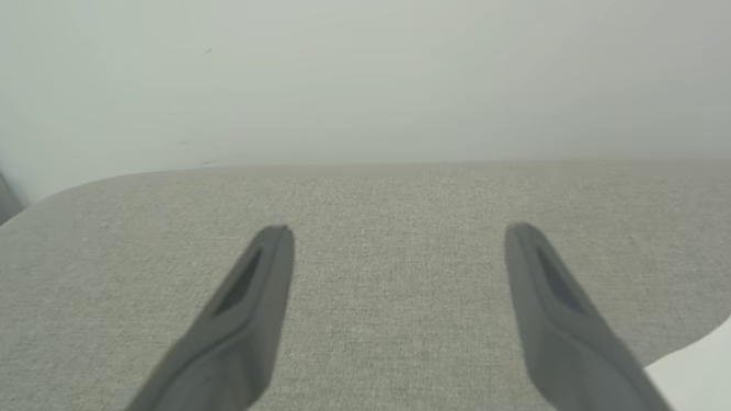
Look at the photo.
Which one's nearer, point <182, 31> or point <418, 282>? -> point <418, 282>
How far away does point <684, 88> sit from the point where this was shot in inches? Roughly is fine. -> roughly 21 inches
Between point <608, 226> and point <182, 31>, how far is it in inches? Roughly is fine. -> roughly 20 inches
I need to know: is point <724, 137> over 40 inches from the camera? Return a boolean. -> false
Measure the straight-line distance from point <724, 137> to point <40, 9>. (Unit: inches) Roughly is fine. -> roughly 31 inches
